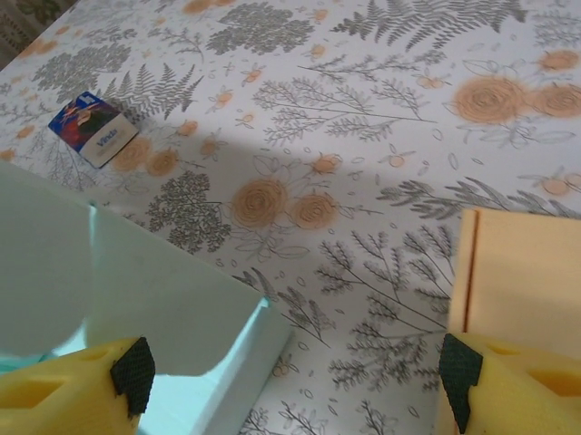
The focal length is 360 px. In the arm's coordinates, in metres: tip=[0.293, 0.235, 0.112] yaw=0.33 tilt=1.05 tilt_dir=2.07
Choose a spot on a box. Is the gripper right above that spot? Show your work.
Box: pixel (517, 294)
Going straight down, the gripper lands at: (353, 397)
Gap right in the image ≈ 0.074 m
Gap up in the image ≈ 0.028 m
Image right, in the arm's axes = (cos(yaw), sin(yaw)) = (cos(0.33), sin(0.33)) = (0.946, 0.324)
Image up, in the arm's axes = (-sin(yaw), cos(yaw)) = (-0.324, 0.946)
Move = gap right × image right + gap up × image up = 0.074 × (0.946, 0.324) + 0.028 × (-0.324, 0.946) = (0.061, 0.050) m
Target = tip + move = (0.293, 0.235) + (0.061, 0.050) = (0.354, 0.285) m
Length of the move = √(0.061² + 0.050²) = 0.079 m
Lined up (within 0.02 m)? 0.079 ≥ 0.02, so no
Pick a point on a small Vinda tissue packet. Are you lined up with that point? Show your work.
Small Vinda tissue packet: pixel (92, 126)
Going straight down, the gripper lands at: (353, 397)
Gap right in the image ≈ -0.200 m
Gap up in the image ≈ 0.216 m
Image right, in the arm's axes = (cos(yaw), sin(yaw)) = (cos(0.33), sin(0.33)) = (0.946, 0.324)
Image up, in the arm's axes = (-sin(yaw), cos(yaw)) = (-0.324, 0.946)
Move = gap right × image right + gap up × image up = -0.200 × (0.946, 0.324) + 0.216 × (-0.324, 0.946) = (-0.259, 0.140) m
Target = tip + move = (0.293, 0.235) + (-0.259, 0.140) = (0.034, 0.375) m
Length of the move = √((-0.259)² + 0.140²) = 0.294 m
Lined up (within 0.02 m)? 0.294 ≥ 0.02, so no
